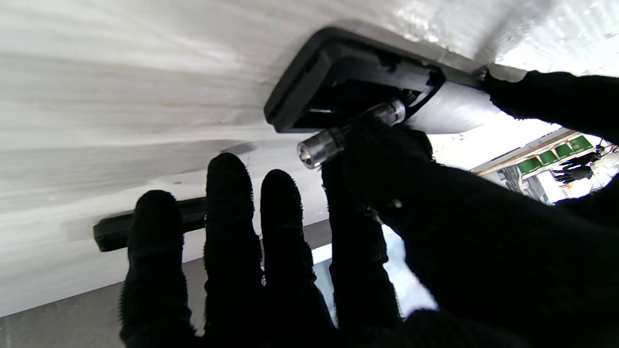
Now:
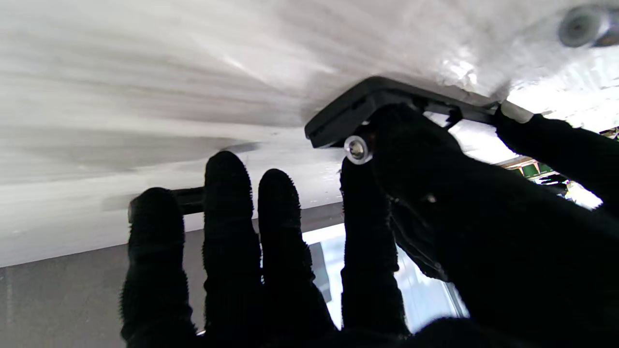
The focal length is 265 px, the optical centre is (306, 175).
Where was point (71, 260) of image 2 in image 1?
[72, 303]
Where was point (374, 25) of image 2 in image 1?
out of view
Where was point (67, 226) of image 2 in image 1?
[46, 264]
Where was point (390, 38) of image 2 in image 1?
out of view
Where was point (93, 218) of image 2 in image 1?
[71, 251]
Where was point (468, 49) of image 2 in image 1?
out of view
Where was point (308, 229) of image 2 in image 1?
[319, 244]
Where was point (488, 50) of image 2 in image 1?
out of view
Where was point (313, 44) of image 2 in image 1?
out of view
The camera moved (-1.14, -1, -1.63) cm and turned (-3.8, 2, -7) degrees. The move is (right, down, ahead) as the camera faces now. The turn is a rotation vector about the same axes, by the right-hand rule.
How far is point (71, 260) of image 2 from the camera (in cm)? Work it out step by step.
Same point in image 1: (72, 303)
Lens distortion: small
Without the rotation = (72, 303) rotated by (3.8, -2, 7) degrees = (48, 256)
Disparity in x = 48 − 71 = -23 px
Pixels from centre = 48 − 306 = -258 px
Depth = (focal length × move right − pixels from centre × move ahead) ÷ disparity = (265 × (-1.14) − (-258) × (-1.63)) ÷ (-23) = (-302.1 − 420.54) ÷ (-23) = -722.64 ÷ (-23) = 31.4 cm
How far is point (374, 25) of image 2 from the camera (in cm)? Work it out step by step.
Same point in image 1: out of view, so can't triangulate
Depth by eye ≈ 5.6 cm
